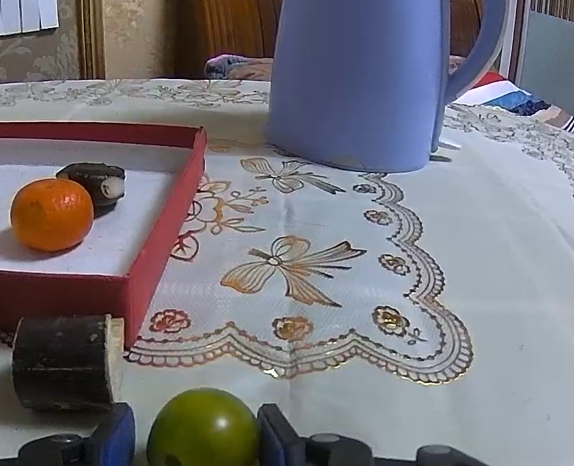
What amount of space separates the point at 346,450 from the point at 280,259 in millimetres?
175

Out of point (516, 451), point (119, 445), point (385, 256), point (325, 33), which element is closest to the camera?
point (119, 445)

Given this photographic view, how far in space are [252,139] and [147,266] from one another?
0.858ft

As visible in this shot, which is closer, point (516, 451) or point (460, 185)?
point (516, 451)

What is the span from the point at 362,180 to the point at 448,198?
6.6 cm

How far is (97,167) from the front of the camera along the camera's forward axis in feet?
0.921

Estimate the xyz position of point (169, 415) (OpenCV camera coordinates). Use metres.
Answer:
(-0.028, 0.045, 0.118)

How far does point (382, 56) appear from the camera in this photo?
1.216 ft

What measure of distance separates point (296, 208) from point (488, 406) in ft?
0.572

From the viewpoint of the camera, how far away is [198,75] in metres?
1.211

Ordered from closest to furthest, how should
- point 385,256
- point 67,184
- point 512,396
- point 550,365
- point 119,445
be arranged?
point 119,445, point 512,396, point 550,365, point 67,184, point 385,256

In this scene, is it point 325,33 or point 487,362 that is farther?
point 325,33

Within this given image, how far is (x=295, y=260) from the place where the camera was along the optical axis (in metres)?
0.264

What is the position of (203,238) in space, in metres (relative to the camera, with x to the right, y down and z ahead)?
(-0.045, 0.003, 0.277)

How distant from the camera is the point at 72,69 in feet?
3.411

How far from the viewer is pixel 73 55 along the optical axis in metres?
1.027

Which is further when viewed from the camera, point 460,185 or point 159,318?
point 460,185

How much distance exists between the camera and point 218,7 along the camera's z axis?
1.174 metres

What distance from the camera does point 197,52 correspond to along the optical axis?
47.23 inches

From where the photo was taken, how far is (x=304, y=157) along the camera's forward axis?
41.0cm

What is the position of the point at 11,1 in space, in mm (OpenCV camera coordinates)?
(-539, -503, 864)

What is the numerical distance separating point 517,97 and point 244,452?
1998 mm

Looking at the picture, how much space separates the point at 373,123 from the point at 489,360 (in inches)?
9.00
